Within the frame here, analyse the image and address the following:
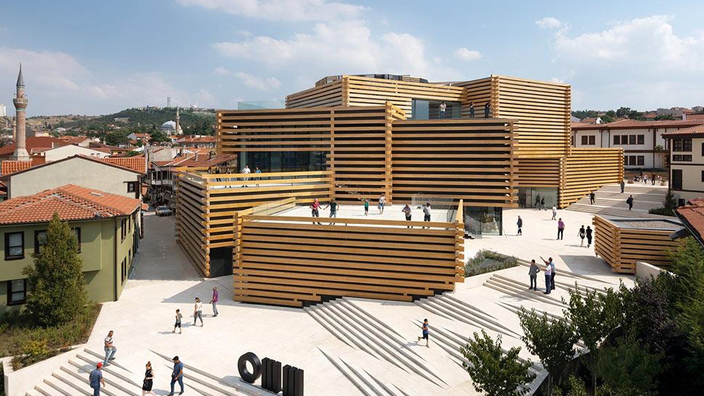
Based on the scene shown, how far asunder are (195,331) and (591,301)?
47.2 feet

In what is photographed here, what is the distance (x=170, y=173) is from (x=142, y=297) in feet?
154

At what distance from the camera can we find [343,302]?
20928 mm

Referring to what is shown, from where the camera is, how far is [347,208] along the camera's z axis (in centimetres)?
2866

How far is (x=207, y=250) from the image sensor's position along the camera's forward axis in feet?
84.5

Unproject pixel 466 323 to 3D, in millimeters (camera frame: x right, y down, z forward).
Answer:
(4312, 4725, 17847)

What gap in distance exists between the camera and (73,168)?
32.4m

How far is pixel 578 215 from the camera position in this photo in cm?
3862

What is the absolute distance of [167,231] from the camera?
144 feet

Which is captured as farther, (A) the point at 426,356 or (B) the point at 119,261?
(B) the point at 119,261

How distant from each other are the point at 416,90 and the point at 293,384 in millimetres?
28339

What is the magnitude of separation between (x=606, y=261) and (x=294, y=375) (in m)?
17.2

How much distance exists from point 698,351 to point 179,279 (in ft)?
78.1

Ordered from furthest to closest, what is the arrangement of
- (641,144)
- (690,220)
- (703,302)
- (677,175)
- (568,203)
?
(641,144) > (568,203) > (677,175) > (703,302) > (690,220)

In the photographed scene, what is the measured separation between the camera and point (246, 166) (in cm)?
3241

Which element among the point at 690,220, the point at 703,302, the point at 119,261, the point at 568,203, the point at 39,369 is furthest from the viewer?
the point at 568,203

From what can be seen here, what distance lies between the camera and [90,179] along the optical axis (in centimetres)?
3293

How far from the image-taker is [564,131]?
42745mm

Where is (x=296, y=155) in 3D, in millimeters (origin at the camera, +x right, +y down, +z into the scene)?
(-3567, -2731, 31422)

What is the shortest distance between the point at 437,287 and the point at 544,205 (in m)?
26.5

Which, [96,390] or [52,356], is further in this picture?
[52,356]

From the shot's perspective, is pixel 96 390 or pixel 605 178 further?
pixel 605 178

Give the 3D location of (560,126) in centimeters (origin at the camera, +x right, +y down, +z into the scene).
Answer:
(1882, -641, 4265)
